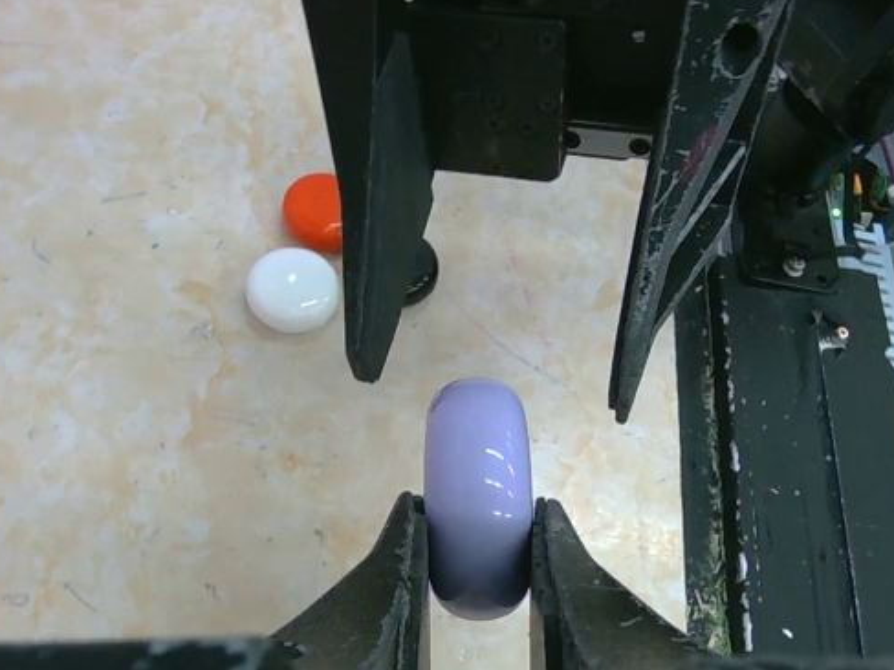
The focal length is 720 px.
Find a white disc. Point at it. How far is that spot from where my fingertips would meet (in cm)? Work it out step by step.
Where the fingertips would meet: at (488, 518), depth: about 14.9 cm
White disc: at (294, 286), depth: about 37.6 cm
Ahead = object depth - fingertip depth = 37.6 - 14.9 = 22.7 cm
Right of the fingertips: about -10.1 cm
Down from the fingertips: about -9.2 cm
Total distance = sqrt(ahead^2 + right^2 + down^2) = sqrt(22.7^2 + (-10.1)^2 + (-9.2)^2) = 26.5 cm
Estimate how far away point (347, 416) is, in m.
0.37
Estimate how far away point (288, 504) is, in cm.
34.8
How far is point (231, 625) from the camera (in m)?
0.32
